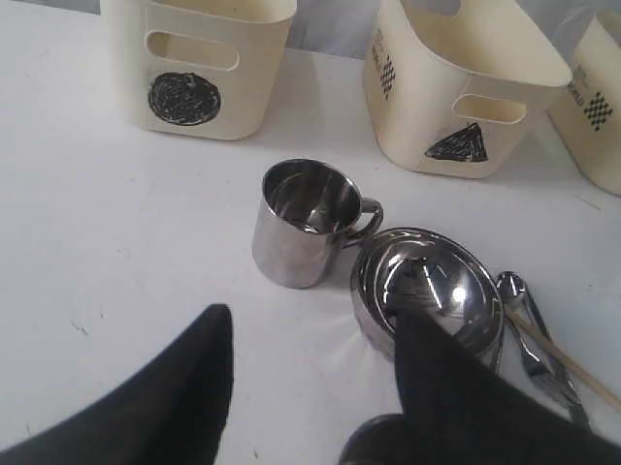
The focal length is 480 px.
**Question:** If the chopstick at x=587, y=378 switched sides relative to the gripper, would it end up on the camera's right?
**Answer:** No

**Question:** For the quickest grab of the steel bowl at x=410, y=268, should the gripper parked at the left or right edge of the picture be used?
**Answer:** Right

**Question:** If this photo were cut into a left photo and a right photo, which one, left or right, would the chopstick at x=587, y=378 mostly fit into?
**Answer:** Right

